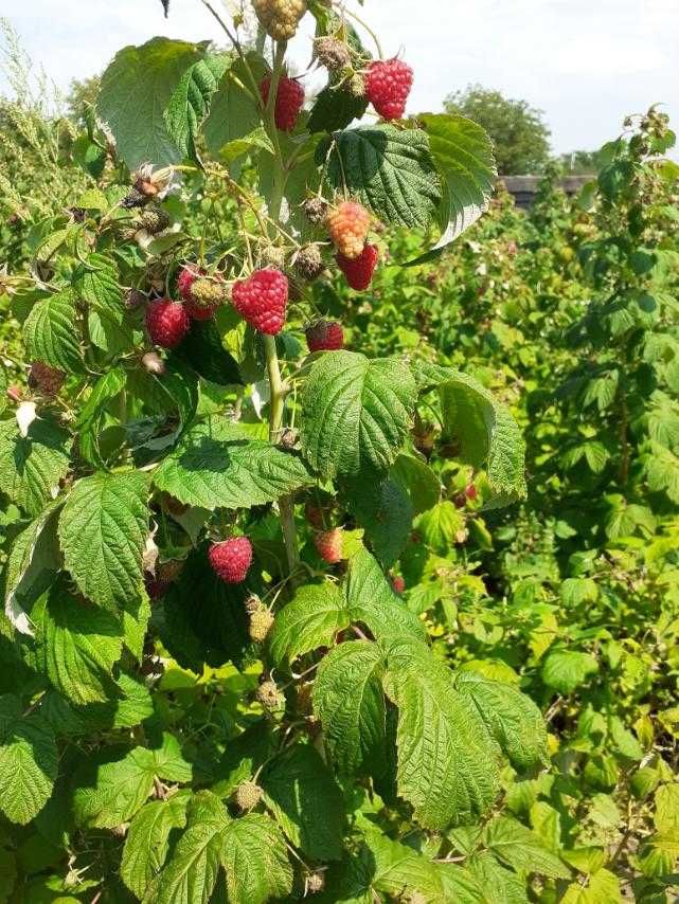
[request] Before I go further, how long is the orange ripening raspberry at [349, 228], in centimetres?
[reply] 2.2cm.
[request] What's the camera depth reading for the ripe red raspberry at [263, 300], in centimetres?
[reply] 51.2cm.
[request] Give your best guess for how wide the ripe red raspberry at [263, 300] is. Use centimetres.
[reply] 2.1cm.
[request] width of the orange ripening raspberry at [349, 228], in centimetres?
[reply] 1.6cm.
